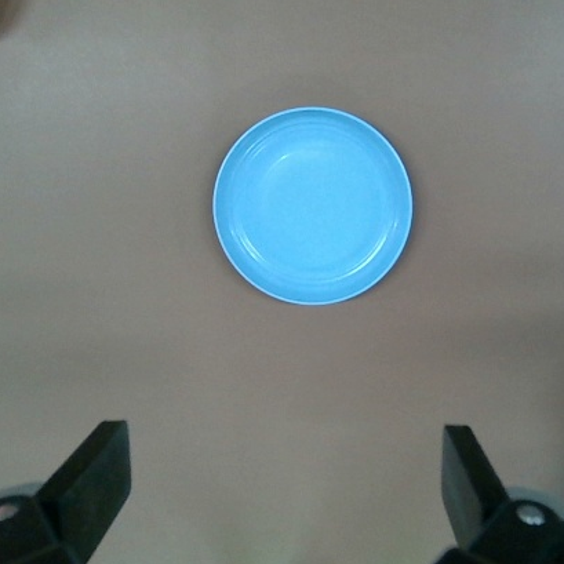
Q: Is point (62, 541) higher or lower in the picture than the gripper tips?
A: lower
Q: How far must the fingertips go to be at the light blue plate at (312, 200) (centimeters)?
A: 40.0
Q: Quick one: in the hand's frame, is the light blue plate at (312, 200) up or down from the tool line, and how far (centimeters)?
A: 5.8 up
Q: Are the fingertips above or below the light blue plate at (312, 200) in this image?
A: below
